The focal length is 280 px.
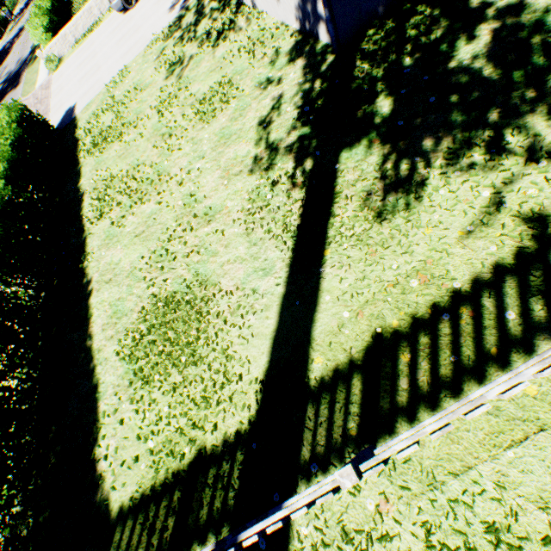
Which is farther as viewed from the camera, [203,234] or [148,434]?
[203,234]

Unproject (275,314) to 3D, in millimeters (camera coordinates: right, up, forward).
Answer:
(7, -608, 4277)

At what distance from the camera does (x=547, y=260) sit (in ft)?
10.0

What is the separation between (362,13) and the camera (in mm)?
5660

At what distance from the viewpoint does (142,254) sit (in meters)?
6.41

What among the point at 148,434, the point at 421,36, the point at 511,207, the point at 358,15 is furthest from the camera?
the point at 358,15

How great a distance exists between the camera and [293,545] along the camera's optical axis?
3053mm

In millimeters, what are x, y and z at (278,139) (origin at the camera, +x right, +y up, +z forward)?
(64, 2891, 5836)

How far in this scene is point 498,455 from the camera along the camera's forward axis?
2.65 m

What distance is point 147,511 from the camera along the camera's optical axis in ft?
13.1

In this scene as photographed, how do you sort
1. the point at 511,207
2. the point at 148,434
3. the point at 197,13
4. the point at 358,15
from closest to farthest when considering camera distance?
the point at 511,207, the point at 148,434, the point at 358,15, the point at 197,13

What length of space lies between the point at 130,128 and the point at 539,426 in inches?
474

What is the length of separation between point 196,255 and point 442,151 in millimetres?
4576

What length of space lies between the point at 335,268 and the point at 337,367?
1.42m

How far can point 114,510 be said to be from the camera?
13.8ft

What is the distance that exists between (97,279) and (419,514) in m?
7.49

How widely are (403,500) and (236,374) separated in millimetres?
2475

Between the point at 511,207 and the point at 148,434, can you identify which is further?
the point at 148,434

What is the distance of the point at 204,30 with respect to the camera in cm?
977

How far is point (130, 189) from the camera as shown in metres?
7.71

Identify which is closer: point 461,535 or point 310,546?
point 461,535

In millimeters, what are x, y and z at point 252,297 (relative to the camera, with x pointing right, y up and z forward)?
(-380, -366, 4590)

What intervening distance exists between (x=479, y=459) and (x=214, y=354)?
11.5 feet
